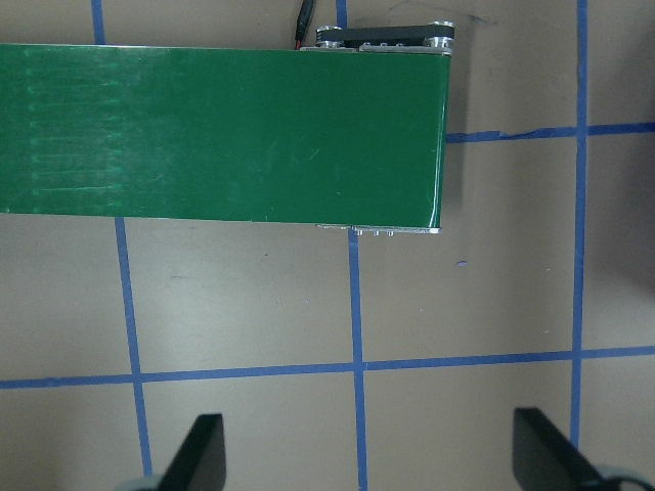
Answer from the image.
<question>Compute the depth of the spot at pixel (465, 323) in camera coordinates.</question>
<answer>20.3 inches.</answer>
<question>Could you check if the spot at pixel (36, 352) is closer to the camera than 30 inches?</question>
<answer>Yes.</answer>
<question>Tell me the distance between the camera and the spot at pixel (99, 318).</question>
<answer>20.3 inches.</answer>
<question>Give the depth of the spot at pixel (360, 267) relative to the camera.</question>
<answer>20.0 inches.</answer>
